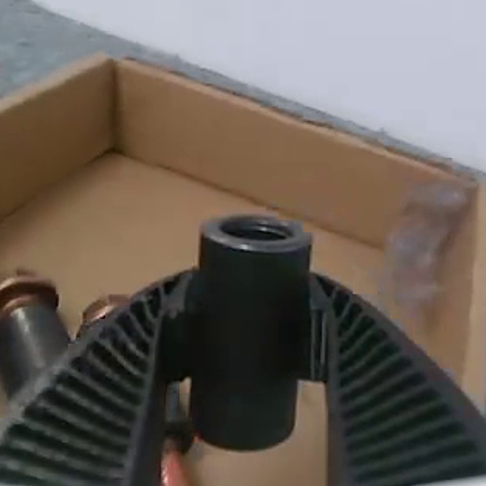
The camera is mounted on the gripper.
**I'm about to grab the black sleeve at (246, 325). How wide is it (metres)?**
Around 0.019 metres across.

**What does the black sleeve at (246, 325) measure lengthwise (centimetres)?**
It's about 3.7 centimetres long.

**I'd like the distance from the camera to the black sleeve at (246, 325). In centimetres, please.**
It's 10.8 centimetres away.

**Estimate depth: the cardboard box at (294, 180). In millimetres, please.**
Roughly 263 millimetres from the viewpoint.

